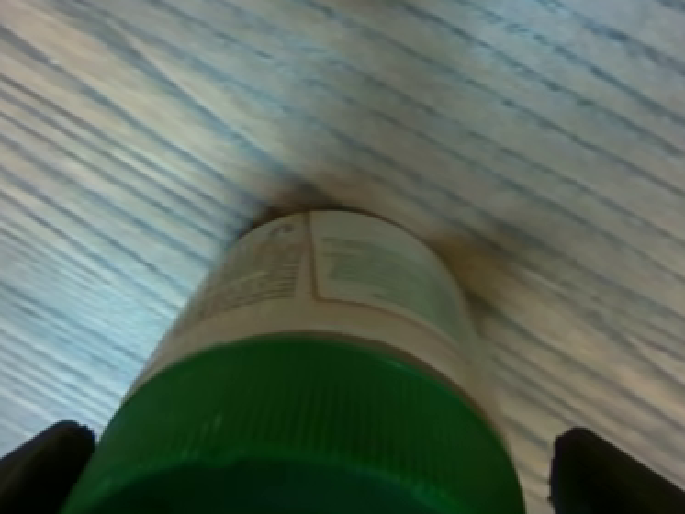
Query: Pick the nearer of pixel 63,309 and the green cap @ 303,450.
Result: the green cap @ 303,450
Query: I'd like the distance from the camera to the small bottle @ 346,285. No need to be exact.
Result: roughly 10 cm
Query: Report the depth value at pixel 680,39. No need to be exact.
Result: roughly 12 cm
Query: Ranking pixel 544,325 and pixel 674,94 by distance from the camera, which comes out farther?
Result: pixel 544,325
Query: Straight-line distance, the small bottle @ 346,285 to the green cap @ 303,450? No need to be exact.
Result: roughly 4 cm
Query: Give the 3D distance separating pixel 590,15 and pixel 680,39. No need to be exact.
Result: roughly 2 cm
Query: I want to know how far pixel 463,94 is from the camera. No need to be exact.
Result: roughly 13 cm
